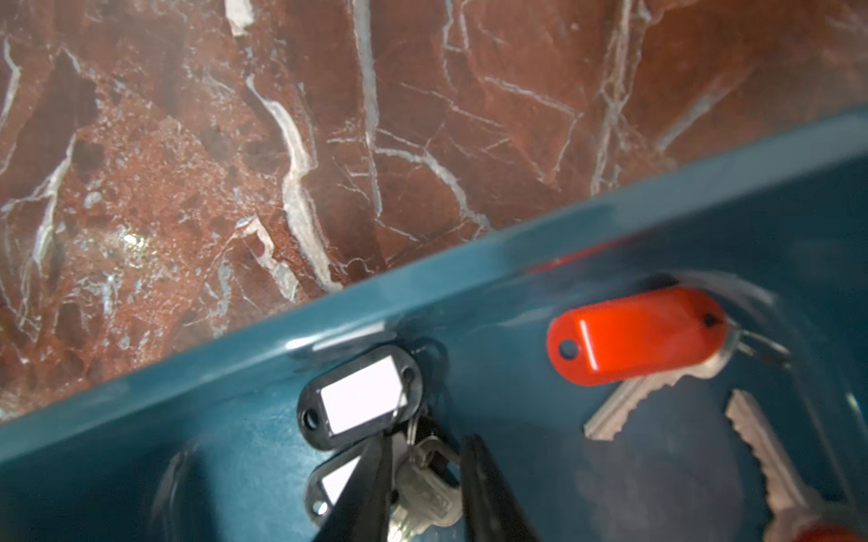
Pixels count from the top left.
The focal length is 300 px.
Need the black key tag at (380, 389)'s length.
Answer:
Maybe 4.0 centimetres.
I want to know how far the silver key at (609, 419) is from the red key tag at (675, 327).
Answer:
Estimated: 3.2 centimetres.
